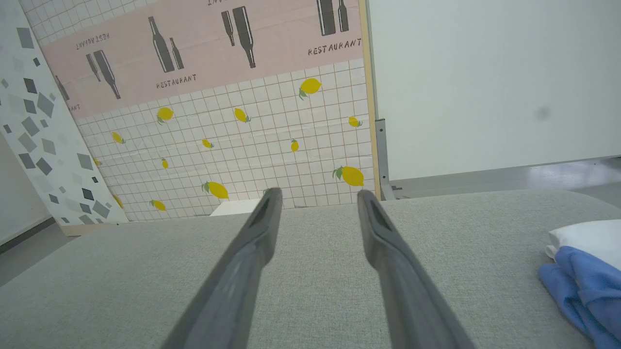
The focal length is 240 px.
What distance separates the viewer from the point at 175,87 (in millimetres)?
897

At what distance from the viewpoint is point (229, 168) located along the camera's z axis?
1.00m

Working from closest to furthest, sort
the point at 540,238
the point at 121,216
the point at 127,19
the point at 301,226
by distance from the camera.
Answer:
the point at 540,238 → the point at 301,226 → the point at 127,19 → the point at 121,216

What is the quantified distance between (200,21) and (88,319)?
0.87 meters

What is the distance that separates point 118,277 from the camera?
0.34 m

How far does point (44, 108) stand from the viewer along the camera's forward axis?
3.346 feet

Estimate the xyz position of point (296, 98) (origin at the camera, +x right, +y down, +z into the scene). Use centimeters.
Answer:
(-4.7, -26.5, 84.6)

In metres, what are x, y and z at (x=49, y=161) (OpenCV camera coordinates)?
(-1.315, -0.061, 1.145)

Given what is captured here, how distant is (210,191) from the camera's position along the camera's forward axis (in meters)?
1.07

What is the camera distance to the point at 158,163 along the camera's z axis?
3.451ft

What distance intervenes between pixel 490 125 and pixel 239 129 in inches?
39.53

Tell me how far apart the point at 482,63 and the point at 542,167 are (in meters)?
0.55

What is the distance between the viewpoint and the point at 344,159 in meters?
0.90

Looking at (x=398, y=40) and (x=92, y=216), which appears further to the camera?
(x=92, y=216)

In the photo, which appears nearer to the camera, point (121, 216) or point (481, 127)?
point (481, 127)

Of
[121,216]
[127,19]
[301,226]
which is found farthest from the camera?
[121,216]

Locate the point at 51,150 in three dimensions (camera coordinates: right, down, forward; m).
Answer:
(-1.270, -0.110, 1.115)

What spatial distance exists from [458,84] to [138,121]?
130.1 centimetres

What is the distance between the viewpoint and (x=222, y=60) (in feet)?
2.74

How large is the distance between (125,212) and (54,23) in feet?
2.82

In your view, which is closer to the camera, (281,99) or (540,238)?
(540,238)

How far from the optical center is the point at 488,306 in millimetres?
215

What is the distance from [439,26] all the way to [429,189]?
2.186 ft
